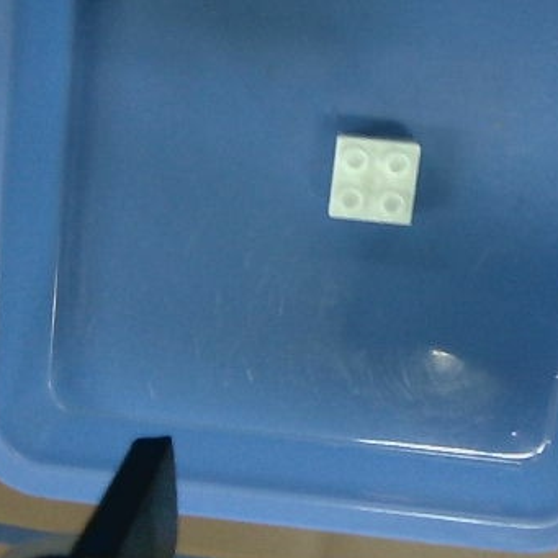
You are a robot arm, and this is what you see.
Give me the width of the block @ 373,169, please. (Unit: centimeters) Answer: 3.2
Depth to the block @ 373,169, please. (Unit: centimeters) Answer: 29.2
